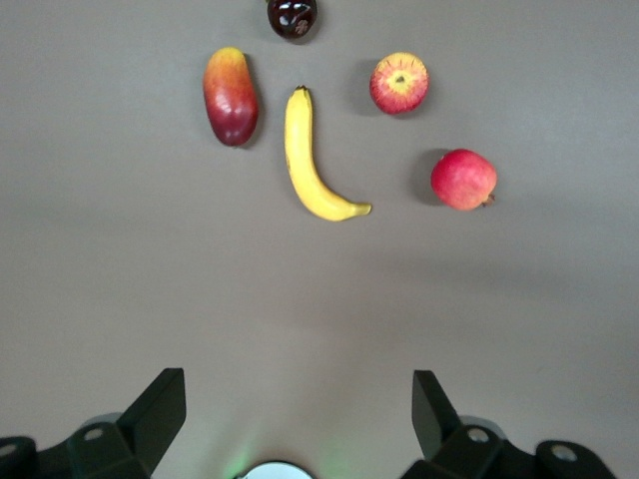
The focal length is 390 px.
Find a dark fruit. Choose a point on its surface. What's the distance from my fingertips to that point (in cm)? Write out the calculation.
Where the fingertips would meet: pixel (298, 390), depth ≈ 16.4 cm
Dark fruit: pixel (292, 17), depth ≈ 45.9 cm
Ahead = object depth − fingertip depth = 45.9 − 16.4 = 29.5 cm
Right of the fingertips ≈ -2.6 cm
Down from the fingertips ≈ -33.3 cm
Total distance = √(ahead² + right² + down²) = √(29.5² + (-2.6)² + (-33.3)²) = 44.6 cm
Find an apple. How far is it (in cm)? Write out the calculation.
Location: (397, 85)
Edge pixels: (371, 97), (426, 69)
Apparent size = √((426 − 371)² + (97 − 69)²) = 62 px
Physical size ≈ 6.9 cm
Distance from the camera = focal length × physical size ÷ apparent size = 390 × 6.9 ÷ 62 = 43.4 cm
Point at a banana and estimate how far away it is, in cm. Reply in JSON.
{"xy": [324, 204], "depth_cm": 53.0}
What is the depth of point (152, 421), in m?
0.122
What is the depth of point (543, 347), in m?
0.596
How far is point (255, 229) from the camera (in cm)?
58.3
